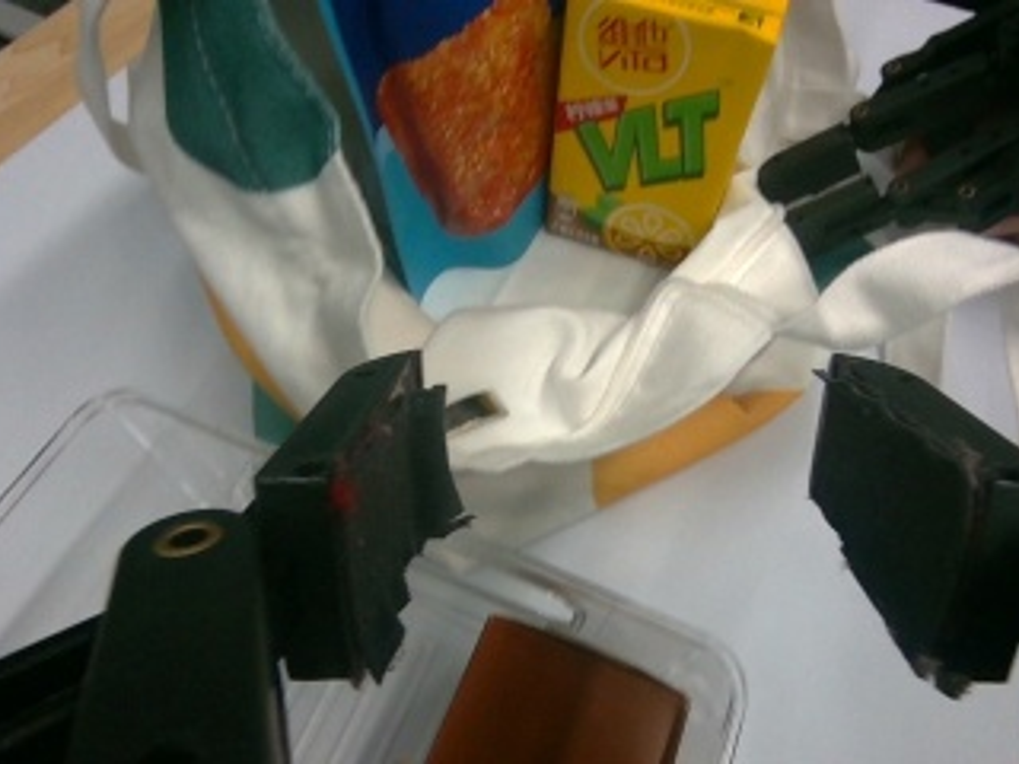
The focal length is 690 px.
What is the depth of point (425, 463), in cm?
9.8
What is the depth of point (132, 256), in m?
0.272
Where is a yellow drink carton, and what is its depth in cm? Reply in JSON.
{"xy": [667, 58], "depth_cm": 20.8}
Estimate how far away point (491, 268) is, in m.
0.279
